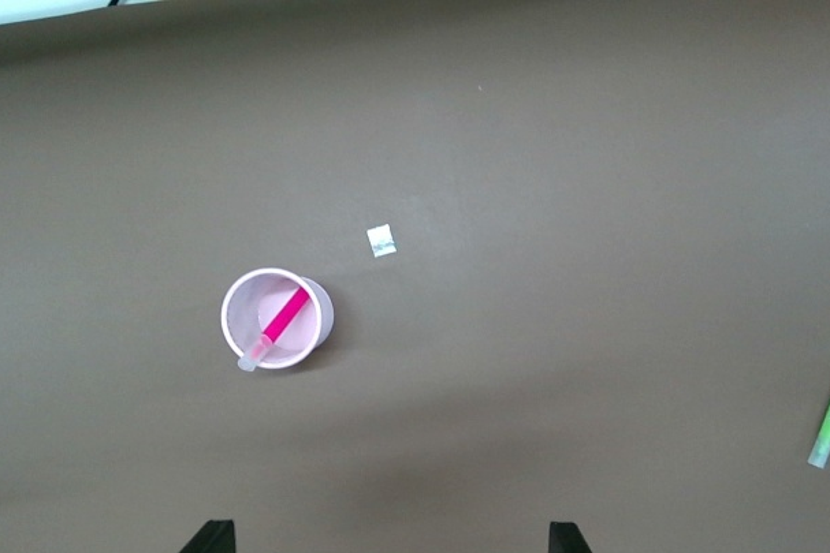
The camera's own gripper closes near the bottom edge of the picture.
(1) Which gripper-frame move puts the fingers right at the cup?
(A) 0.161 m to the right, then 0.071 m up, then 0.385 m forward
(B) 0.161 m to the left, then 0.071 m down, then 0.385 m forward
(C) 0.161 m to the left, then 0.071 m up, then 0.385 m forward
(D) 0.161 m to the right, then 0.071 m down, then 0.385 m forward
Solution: C
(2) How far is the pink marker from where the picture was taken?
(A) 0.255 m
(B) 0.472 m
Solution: B
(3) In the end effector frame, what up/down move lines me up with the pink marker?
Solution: 0.017 m up
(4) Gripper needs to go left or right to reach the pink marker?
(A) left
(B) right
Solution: A
